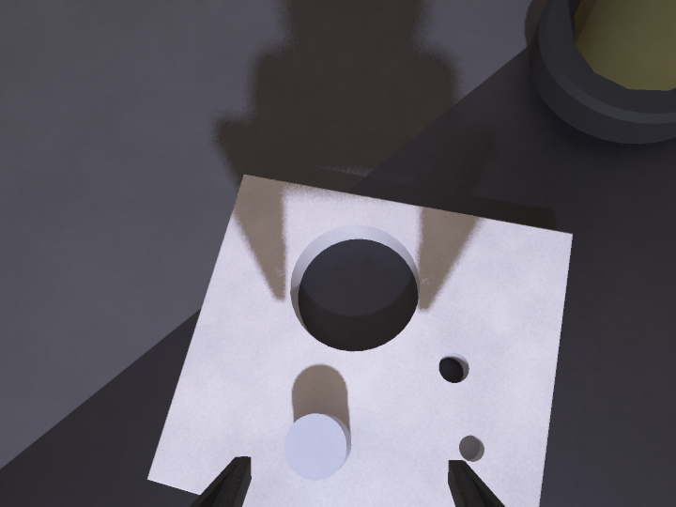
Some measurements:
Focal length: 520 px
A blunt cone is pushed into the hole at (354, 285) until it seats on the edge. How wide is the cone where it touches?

5.3 cm

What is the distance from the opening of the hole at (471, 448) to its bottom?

1.1 cm

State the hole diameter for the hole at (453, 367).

1.1 cm

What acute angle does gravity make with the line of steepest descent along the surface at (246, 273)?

90 deg

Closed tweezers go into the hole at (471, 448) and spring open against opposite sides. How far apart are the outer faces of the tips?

0.9 cm

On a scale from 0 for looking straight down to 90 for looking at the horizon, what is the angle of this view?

19 deg

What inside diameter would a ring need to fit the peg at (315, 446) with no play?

2.1 cm

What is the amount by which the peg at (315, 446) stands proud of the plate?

1.9 cm

